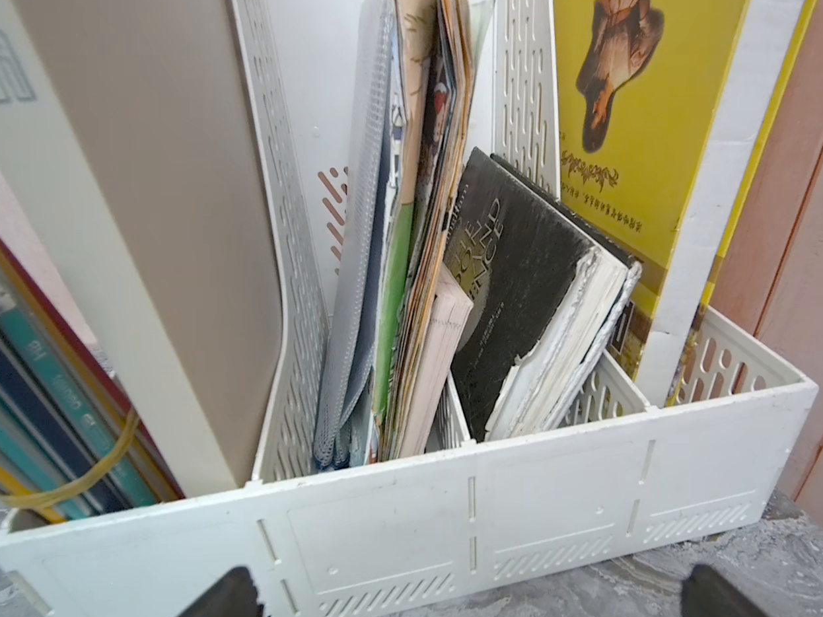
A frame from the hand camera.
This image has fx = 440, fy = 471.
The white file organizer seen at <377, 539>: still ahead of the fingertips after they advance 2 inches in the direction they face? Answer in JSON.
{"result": true}
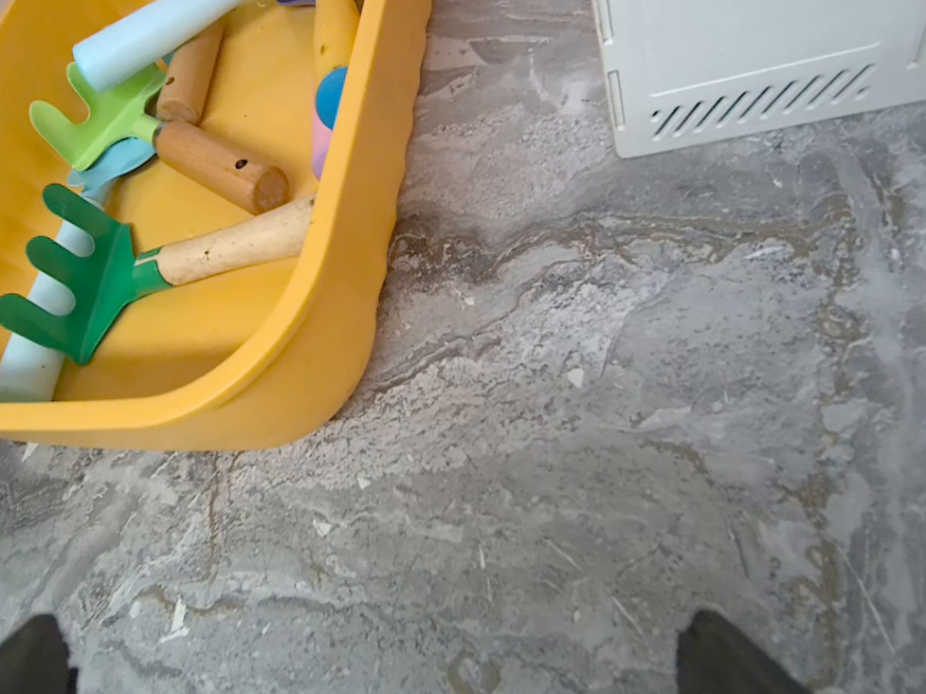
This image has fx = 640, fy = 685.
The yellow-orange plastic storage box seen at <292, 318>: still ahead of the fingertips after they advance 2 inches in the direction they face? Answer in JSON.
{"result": true}
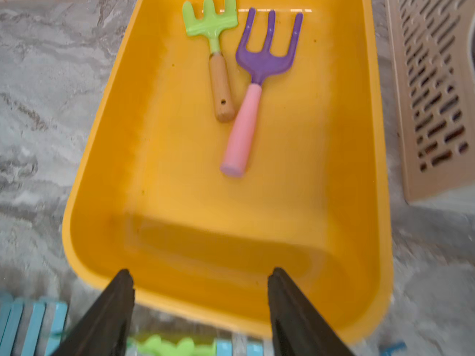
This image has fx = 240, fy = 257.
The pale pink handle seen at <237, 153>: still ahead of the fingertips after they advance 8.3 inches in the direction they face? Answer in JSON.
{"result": false}
